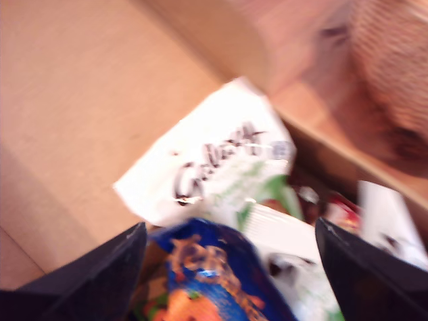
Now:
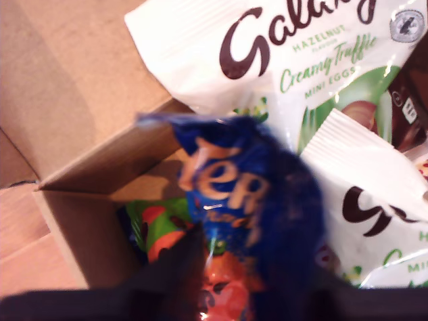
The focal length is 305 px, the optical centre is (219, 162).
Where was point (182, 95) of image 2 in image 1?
[157, 222]
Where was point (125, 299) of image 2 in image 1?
on the gripper
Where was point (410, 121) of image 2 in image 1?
[311, 202]
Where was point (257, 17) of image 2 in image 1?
[191, 167]
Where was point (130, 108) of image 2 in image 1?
hidden
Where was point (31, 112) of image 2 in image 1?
[62, 256]
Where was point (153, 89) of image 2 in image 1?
[138, 222]
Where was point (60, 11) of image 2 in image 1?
[76, 190]
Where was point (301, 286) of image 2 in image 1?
on the gripper
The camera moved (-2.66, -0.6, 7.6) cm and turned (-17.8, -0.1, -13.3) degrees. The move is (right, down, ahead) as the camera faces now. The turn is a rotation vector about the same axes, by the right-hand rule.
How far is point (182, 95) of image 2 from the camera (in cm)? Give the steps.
Match in image 1: (157, 222)
Lens distortion: small
Corrected for the turn = (157, 222) rotated by (17.8, 0.1, 13.3) degrees = (157, 111)
Disparity in x = 157 - 182 = -25 px
Pixels from centre = 157 - 219 = -62 px
Depth = (focal length * move right - pixels from centre * move ahead) / disparity = (305 * (-2.66) - (-62) * 7.6) / (-25) = (-811.3 - (-471.2)) / (-25) = -340.1 / (-25) = 13.6 cm
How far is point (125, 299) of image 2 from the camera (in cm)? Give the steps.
Match in image 1: it moves with the camera, so can't triangulate
Depth by eye ≈ 5.6 cm
